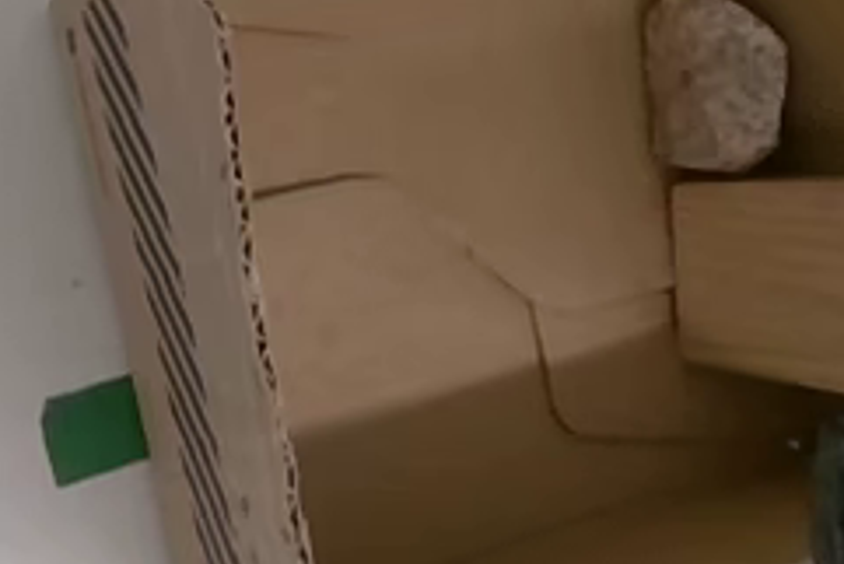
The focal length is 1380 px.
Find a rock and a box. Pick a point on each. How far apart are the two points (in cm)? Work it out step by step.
Rock: pixel (712, 57), depth ≈ 44.8 cm
Box: pixel (439, 460), depth ≈ 43.2 cm
Offset in the image plane ≈ 15.8 cm
Depth offset = 44.8 - 43.2 = 1.6 cm
Total distance = √(offset in the image plane² + depth offset²) = √(15.8² + 1.6²) = 15.9 cm
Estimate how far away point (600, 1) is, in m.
0.469
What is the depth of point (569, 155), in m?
0.457
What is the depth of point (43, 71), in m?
0.407
